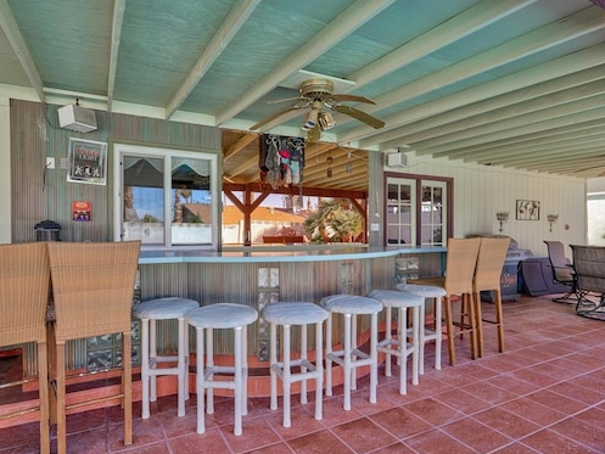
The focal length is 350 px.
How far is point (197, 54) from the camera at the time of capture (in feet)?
9.04

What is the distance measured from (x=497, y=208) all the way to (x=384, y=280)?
4875mm

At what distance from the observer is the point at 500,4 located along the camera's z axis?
218 centimetres

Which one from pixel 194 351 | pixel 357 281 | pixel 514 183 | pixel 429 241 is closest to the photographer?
pixel 194 351

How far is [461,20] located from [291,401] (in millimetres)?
2871

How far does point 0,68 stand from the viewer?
2856mm

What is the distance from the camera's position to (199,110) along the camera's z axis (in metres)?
4.06

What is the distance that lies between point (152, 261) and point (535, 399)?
118 inches

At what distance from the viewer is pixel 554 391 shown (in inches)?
113

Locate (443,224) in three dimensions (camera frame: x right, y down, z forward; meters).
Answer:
(2.62, -0.04, 6.82)

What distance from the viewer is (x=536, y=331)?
459 centimetres

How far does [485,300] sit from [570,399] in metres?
3.72

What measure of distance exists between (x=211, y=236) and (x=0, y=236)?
6.91ft

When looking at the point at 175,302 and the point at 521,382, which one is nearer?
the point at 175,302

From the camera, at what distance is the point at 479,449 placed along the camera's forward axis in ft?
6.79

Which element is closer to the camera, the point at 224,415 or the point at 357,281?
the point at 224,415

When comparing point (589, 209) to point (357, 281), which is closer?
point (357, 281)

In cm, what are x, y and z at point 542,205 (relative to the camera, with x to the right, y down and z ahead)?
(544, -49, 852)

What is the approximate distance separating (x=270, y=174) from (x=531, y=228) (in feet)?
21.4

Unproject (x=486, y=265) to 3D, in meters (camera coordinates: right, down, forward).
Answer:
(1.83, 0.40, 3.68)

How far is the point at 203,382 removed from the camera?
7.12 ft

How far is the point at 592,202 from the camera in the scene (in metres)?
12.2

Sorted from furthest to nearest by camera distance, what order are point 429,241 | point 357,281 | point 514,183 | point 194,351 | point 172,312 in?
point 514,183, point 429,241, point 357,281, point 194,351, point 172,312
